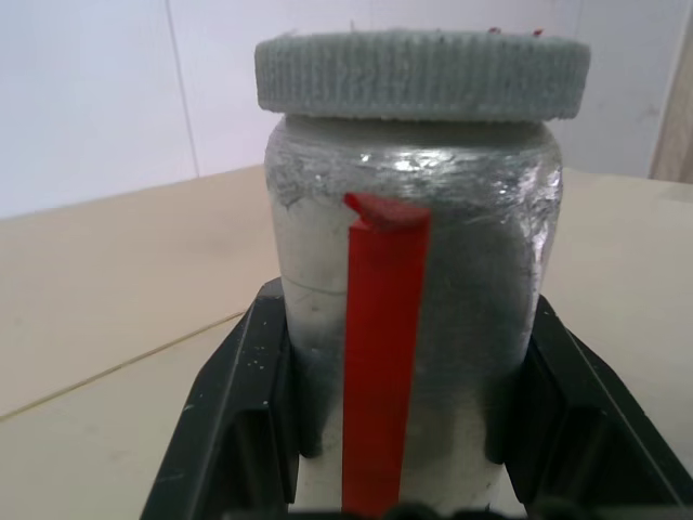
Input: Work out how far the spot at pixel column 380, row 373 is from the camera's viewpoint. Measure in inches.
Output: About 2.3 inches.
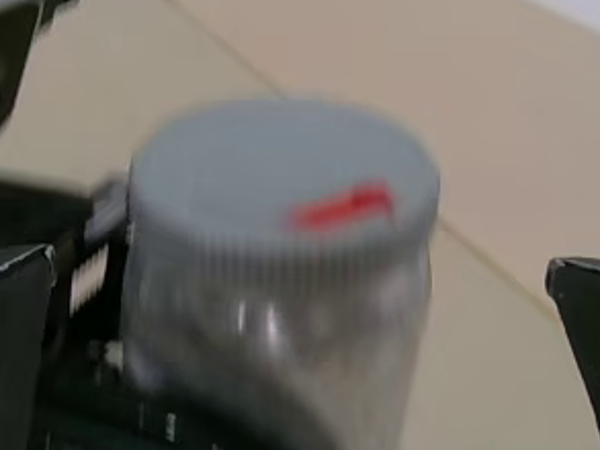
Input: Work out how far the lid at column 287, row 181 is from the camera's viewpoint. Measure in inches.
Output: About 4.5 inches.
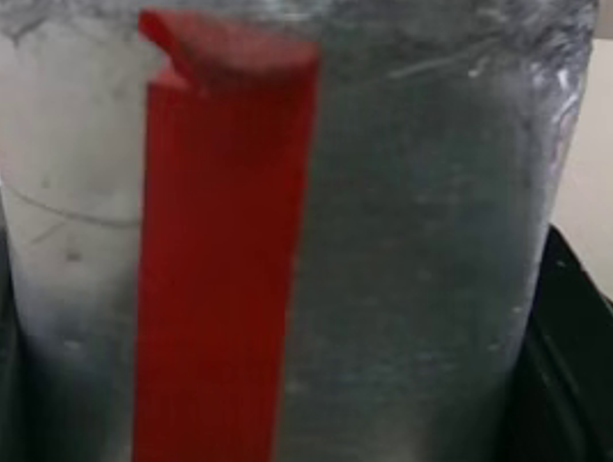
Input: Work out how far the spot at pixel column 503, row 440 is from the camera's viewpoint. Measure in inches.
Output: About 2.9 inches.
